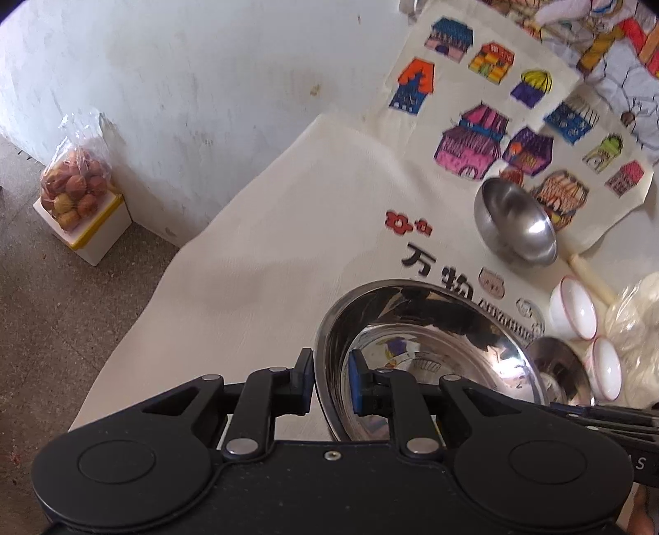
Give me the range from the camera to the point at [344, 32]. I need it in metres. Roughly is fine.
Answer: 0.28 metres.
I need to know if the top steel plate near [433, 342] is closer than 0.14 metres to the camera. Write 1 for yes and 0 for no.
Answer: 0
